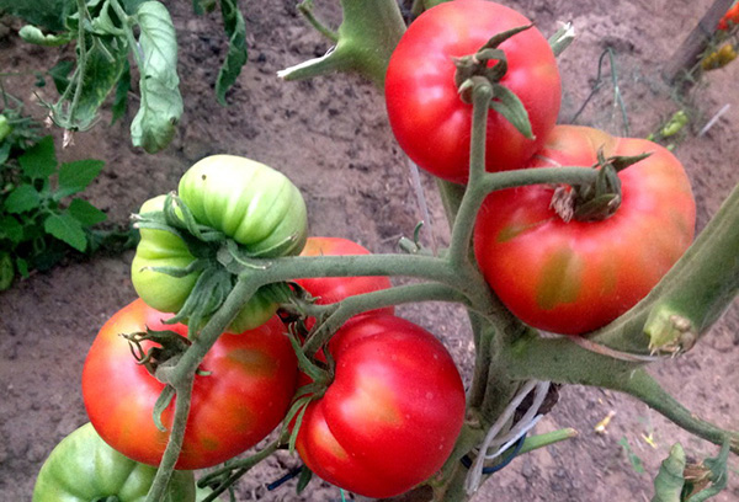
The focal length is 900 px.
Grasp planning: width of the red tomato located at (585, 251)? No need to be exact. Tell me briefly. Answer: roughly 3 inches
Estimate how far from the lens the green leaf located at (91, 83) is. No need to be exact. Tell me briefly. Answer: Close to 18 inches.
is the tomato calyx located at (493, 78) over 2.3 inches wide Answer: no
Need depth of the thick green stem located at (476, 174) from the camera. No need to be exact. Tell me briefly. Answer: About 12 inches.
